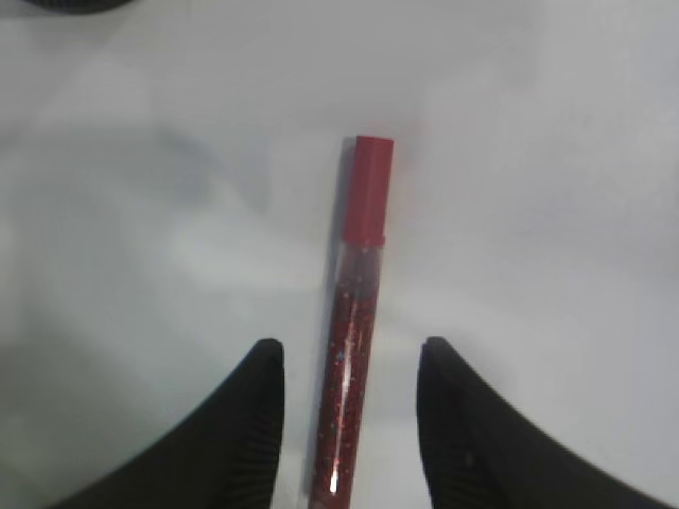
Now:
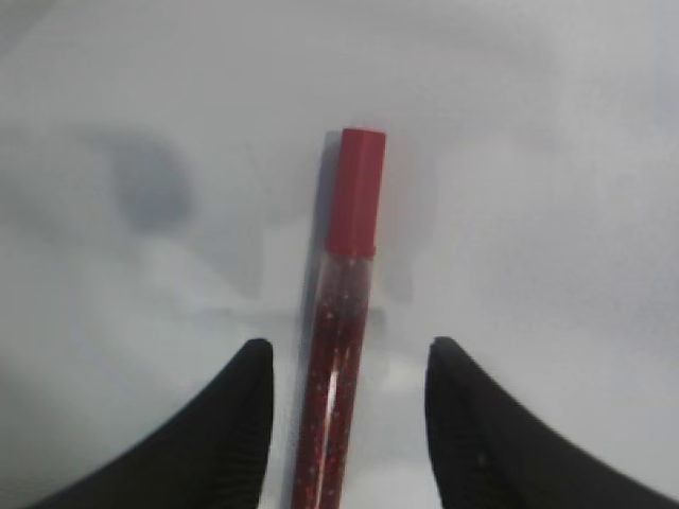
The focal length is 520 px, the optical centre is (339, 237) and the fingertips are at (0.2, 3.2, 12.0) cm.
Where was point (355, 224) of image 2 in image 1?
[367, 217]
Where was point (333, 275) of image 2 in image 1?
[349, 261]
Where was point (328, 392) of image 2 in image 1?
[345, 362]
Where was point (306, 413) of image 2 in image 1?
[326, 377]
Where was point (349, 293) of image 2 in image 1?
[362, 277]
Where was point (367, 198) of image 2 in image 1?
[377, 196]
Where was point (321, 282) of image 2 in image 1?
[339, 267]
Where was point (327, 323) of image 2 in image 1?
[343, 302]
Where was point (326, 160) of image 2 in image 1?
[343, 161]
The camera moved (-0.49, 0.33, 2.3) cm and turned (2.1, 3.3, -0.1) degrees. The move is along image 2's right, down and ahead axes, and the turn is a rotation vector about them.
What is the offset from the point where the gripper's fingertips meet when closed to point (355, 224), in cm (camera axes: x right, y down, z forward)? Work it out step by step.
Match in image 1: (367, 217)
Lens distortion: small
With the camera's turn undone = (367, 217) rotated by (-2.1, -3.3, 0.1) degrees = (337, 236)
Parallax in x = 337 − 355 = -18 px
Pixels from centre = 337 − 339 = -2 px
Depth = (focal length × move right − pixels from centre × move ahead) ÷ parallax = (520 × (-0.49) − (-2) × 2.3) ÷ (-18) = (-254.8 − (-4.6)) ÷ (-18) = -250.2 ÷ (-18) = 13.9 cm
Right of the camera = (x − centre x) × depth ÷ focal length = (355 − 339) × 13.9 ÷ 520 = 0.4 cm
Down from the camera = (y − centre y) × depth ÷ focal length = (224 − 237) × 13.9 ÷ 520 = -0.3 cm
From the fingertips = (right, down, depth) − fingertips = (0.4, -0.3, 13.9) − (0.2, 3.2, 12.0) = (0.2, -3.5, 1.9) cm
Would the fingertips close on that exact spot? no
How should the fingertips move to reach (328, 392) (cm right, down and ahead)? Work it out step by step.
Match in image 1: (345, 362)
Lens distortion: small, but the parallax is too slight for a reliable depth
Depth by eye ≈ 14.2 cm
Right of the camera = (x − centre x) × depth ÷ focal length = (328 − 339) × 14.2 ÷ 520 = -0.3 cm
Down from the camera = (y − centre y) × depth ÷ focal length = (392 − 237) × 14.2 ÷ 520 = 4.2 cm
From the fingertips = (right, down, depth) − fingertips = (-0.3, 4.2, 14.2) − (0.2, 3.2, 12.0) = (-0.5, 1.0, 2.2) cm
Would the fingertips close on that exact spot? no
